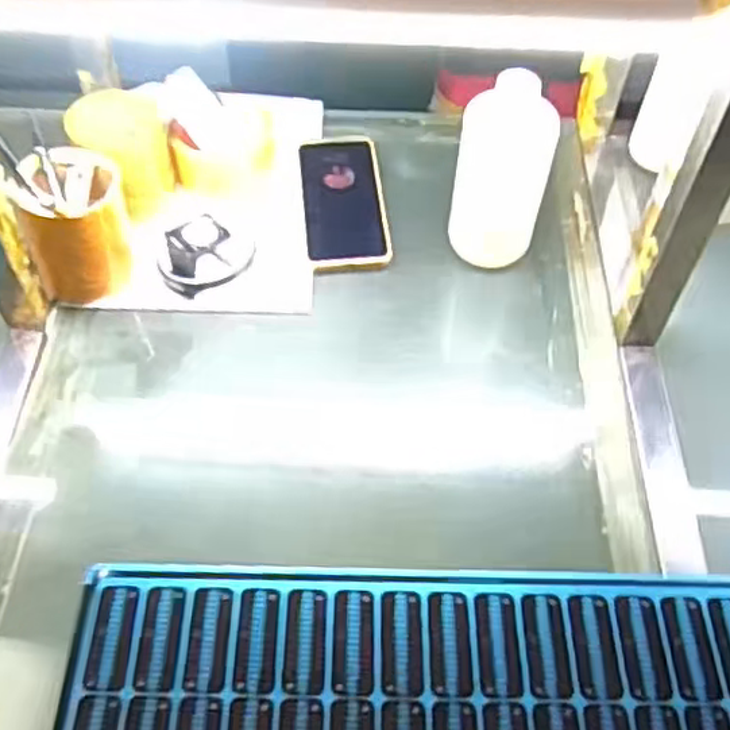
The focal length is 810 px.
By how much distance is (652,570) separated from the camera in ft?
1.83

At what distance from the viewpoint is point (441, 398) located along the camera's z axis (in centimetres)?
65.0

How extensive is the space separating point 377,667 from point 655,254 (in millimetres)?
403

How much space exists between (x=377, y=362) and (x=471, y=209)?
157mm

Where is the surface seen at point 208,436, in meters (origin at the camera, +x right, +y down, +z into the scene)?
(-0.120, 0.055, 0.621)

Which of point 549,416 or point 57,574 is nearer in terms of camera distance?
point 57,574

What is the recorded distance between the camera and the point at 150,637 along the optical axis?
1.711ft

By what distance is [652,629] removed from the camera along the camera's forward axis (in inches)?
20.98

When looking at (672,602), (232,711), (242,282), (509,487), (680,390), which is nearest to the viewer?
(232,711)

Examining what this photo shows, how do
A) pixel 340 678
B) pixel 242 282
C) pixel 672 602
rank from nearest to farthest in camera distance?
pixel 340 678, pixel 672 602, pixel 242 282

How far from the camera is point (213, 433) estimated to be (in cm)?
62.4

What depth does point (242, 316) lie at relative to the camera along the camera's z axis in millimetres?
689

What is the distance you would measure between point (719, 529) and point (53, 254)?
87.6 centimetres

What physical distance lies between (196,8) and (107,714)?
1.855ft

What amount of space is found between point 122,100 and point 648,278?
465 mm

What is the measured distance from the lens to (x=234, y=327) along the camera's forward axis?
0.68 meters

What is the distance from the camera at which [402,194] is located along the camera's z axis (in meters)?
0.76

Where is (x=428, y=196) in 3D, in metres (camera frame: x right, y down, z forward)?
(0.060, -0.159, 0.762)

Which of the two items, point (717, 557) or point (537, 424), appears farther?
point (717, 557)

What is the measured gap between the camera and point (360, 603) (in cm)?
35.4

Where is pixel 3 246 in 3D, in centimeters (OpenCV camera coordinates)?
(-26.5, -8.7, 59.0)

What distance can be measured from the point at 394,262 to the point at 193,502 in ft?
0.91

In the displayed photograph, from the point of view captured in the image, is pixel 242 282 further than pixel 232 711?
Yes
